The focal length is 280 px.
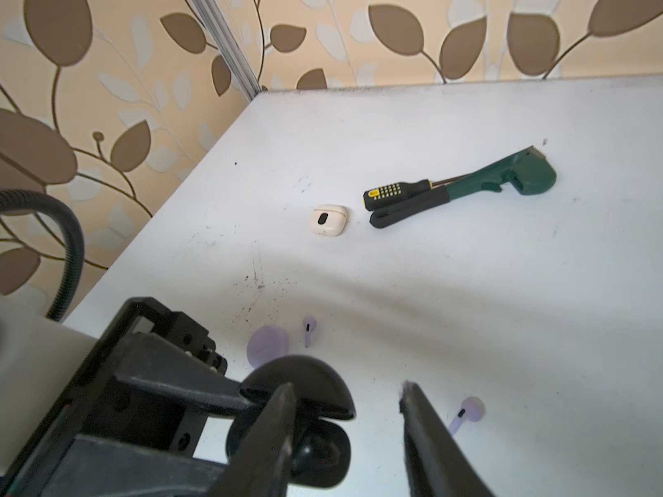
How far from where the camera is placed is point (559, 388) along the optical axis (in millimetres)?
228

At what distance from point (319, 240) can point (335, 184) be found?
0.343ft

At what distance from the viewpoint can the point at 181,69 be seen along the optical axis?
0.636 meters

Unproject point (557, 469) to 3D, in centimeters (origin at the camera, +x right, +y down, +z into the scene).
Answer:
(17.2, 15.7, 20.6)

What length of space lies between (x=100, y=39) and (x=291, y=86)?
1.211 feet

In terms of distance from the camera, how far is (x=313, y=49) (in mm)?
600

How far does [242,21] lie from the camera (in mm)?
635

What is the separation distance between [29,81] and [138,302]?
551 mm

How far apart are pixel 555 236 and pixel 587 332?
98 millimetres

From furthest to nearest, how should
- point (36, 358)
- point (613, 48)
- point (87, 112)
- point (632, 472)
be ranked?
point (87, 112)
point (613, 48)
point (632, 472)
point (36, 358)

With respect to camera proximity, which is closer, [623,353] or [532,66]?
[623,353]

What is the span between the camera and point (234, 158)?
60.0 cm

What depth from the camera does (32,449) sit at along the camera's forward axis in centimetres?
12.1

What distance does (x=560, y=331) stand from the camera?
24.7 centimetres

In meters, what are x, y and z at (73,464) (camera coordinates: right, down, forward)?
(-0.097, 0.076, 0.114)

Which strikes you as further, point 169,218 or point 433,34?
point 169,218

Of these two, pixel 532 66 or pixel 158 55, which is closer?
pixel 532 66

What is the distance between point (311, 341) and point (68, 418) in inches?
8.92

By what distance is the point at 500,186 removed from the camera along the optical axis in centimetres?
33.7

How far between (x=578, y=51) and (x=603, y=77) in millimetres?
52

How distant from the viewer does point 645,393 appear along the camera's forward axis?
20.7cm

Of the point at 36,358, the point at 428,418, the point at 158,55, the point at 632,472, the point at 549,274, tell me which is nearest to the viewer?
the point at 428,418

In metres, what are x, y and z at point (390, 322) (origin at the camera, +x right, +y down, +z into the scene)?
(0.066, 0.076, 0.307)
